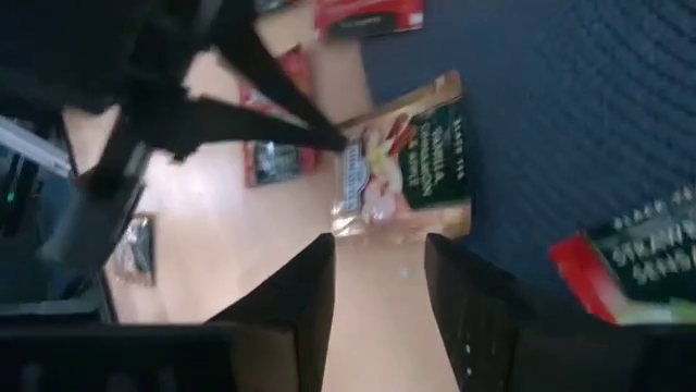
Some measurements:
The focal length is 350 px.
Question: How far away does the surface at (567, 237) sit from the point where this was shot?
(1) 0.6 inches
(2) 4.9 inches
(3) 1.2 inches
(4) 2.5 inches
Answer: 2

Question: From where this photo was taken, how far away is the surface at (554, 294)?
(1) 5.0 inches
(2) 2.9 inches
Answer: 1

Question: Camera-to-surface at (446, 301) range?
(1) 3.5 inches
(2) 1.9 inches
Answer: 1

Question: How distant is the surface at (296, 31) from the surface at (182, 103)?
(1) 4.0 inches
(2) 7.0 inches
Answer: 1

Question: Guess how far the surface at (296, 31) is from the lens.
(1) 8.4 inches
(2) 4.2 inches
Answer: 1

